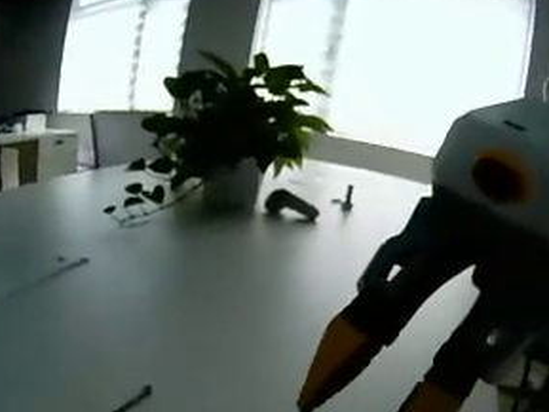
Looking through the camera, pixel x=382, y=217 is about 1048 mm away.
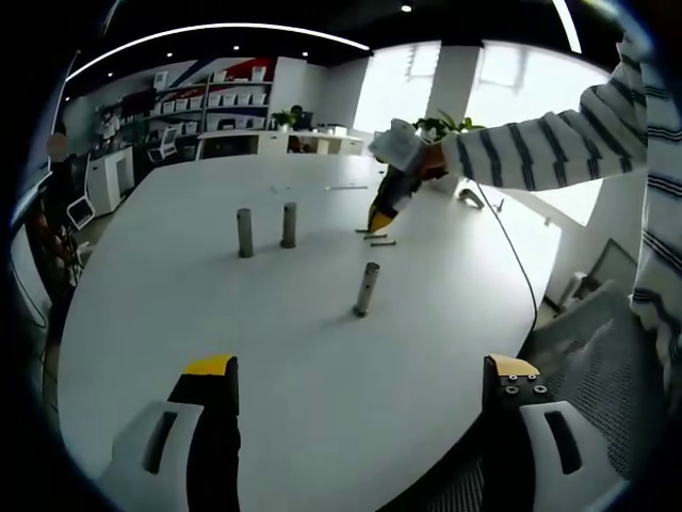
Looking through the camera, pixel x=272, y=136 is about 2407 mm away.
